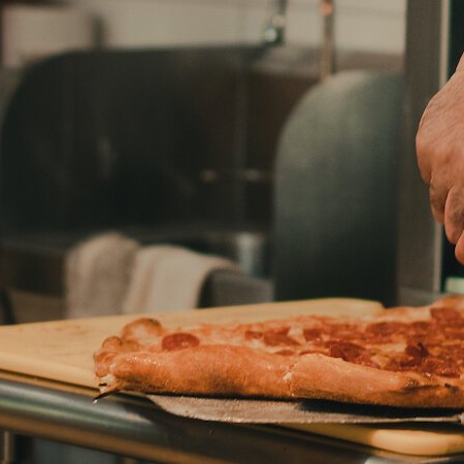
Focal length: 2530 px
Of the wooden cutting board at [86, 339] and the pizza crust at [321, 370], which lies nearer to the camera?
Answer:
the pizza crust
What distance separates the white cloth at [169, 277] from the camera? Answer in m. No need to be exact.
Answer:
3.04 meters
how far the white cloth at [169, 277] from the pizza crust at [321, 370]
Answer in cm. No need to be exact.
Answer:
132 centimeters
